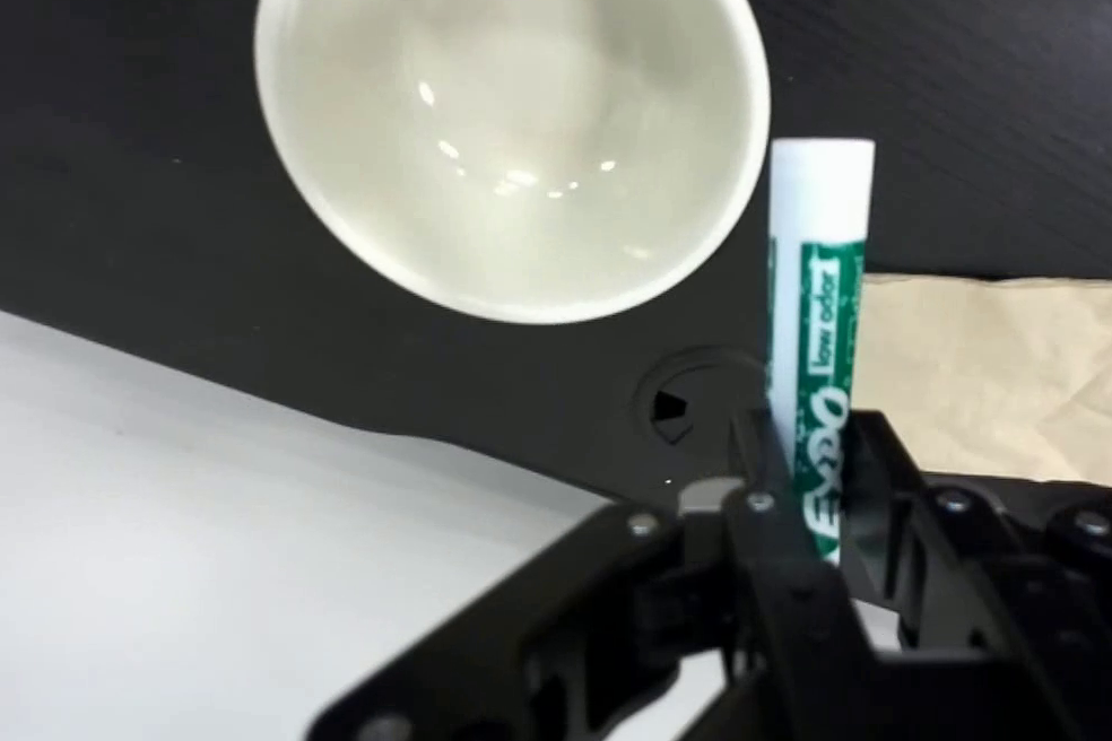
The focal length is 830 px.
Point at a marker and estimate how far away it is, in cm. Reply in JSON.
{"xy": [822, 170], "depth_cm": 14.3}
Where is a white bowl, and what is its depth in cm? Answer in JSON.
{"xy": [515, 107], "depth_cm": 25.6}
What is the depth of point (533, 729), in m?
0.086
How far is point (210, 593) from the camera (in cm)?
39.4
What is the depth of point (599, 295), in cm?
24.3
